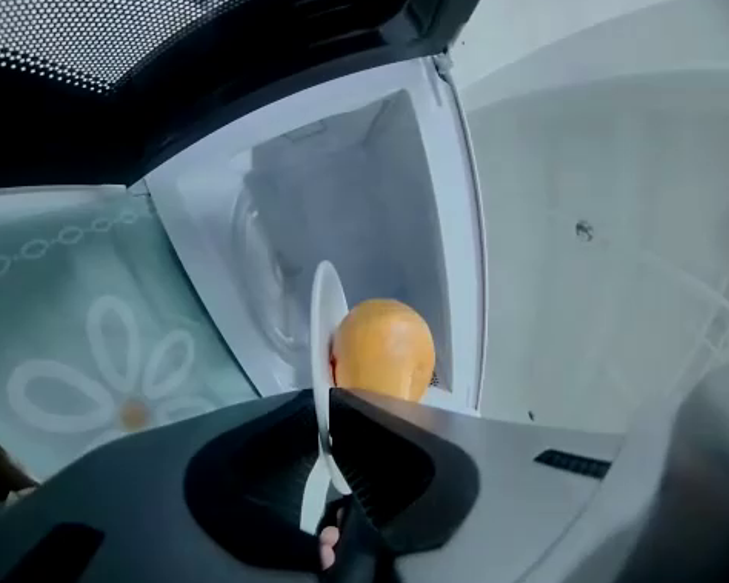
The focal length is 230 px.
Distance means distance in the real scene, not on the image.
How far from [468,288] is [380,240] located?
0.893ft

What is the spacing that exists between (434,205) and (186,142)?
0.605ft

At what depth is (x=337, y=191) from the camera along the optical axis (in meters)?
0.389

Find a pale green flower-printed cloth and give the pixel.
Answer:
[57, 337]

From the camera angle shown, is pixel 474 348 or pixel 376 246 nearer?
pixel 474 348

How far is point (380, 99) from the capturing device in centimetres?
12.5

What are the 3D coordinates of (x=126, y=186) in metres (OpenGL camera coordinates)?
(-0.200, 0.091, -0.125)

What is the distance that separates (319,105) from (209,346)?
24.9 centimetres

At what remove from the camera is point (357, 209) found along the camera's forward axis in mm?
406

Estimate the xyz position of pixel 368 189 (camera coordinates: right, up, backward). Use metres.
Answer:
(0.011, 0.178, -0.392)

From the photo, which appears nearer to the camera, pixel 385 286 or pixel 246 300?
pixel 246 300

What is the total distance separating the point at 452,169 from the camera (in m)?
0.141

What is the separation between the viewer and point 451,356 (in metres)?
0.218

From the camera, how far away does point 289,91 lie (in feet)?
0.365

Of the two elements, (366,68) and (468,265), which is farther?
(468,265)

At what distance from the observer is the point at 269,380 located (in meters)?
0.258

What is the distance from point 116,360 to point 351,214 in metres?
0.390

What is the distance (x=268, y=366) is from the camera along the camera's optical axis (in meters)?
0.251
